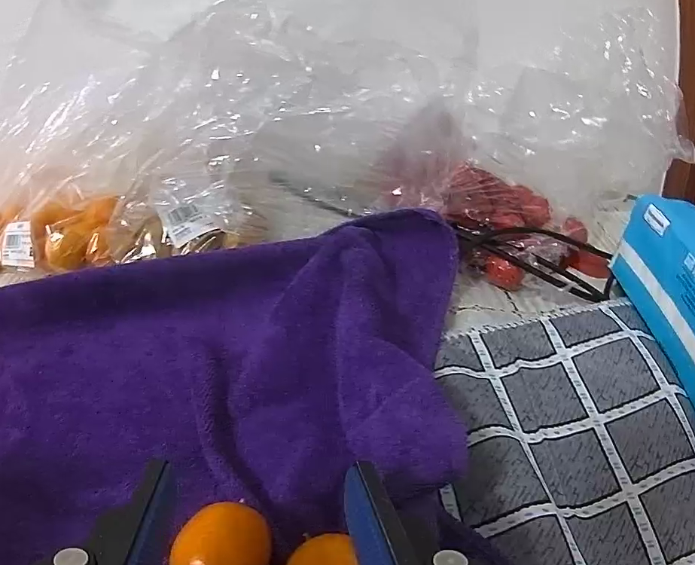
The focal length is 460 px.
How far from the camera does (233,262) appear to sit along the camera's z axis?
0.805 ft

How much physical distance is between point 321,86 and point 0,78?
31.9 cm

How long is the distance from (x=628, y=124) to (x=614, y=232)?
8.7cm

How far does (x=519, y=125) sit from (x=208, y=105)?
226mm

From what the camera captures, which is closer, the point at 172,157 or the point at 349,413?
the point at 349,413

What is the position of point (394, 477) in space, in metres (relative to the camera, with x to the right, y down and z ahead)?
(0.016, 0.058, 0.130)

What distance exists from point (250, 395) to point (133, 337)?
0.280ft

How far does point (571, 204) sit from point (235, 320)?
0.255 meters

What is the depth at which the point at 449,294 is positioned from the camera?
0.249m

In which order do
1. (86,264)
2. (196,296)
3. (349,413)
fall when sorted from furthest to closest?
1. (86,264)
2. (196,296)
3. (349,413)

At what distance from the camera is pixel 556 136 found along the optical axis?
12.41 inches

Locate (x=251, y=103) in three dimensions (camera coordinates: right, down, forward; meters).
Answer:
(-0.053, -0.109, 0.262)

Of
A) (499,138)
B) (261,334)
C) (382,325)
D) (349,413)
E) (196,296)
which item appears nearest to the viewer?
(349,413)

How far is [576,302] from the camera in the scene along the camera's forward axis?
0.809 feet

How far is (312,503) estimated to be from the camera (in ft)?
0.510

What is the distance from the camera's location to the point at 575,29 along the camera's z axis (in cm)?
34.8

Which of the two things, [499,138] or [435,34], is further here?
[499,138]

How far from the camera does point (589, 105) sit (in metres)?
0.306

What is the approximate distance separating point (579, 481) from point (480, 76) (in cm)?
31.4

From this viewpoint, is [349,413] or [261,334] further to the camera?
[261,334]

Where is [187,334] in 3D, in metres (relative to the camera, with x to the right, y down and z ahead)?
(-0.085, 0.027, 0.236)

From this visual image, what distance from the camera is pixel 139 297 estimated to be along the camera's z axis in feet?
0.799

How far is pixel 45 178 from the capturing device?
1.015 feet
